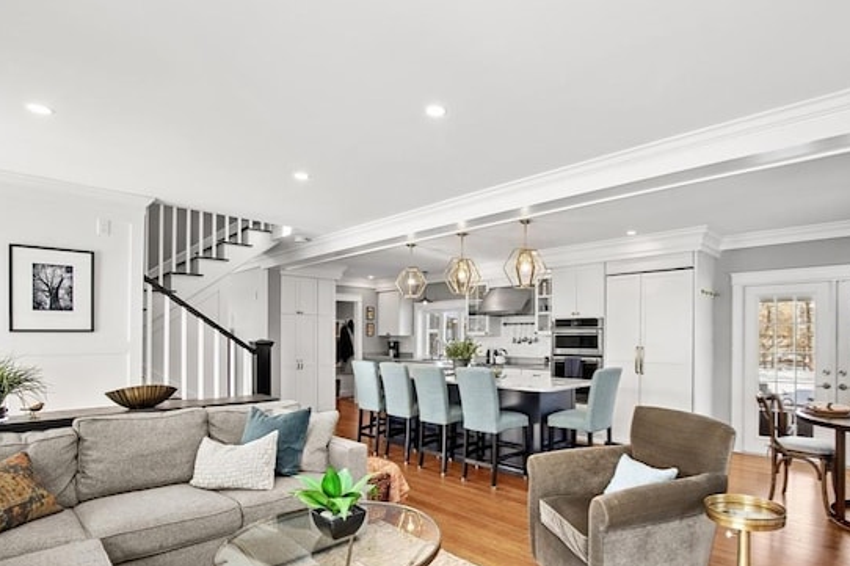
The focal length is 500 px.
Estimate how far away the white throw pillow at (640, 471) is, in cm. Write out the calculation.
Edge pixels: (606, 486), (678, 470)
Real size ~ 38.4 cm
Size in the image = sqrt((678 - 606)**2 + (486 - 470)**2) = 74 px
Depth = focal length * real size / size in the image = 500 * 38.4 / 74 = 259.5 cm
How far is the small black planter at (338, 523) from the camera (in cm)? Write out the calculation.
Edge pixels: (312, 520), (366, 515)
Real size ~ 23.0 cm
Size in the image = sqrt((366 - 312)**2 + (520 - 515)**2) = 54 px
Depth = focal length * real size / size in the image = 500 * 23.0 / 54 = 213.0 cm
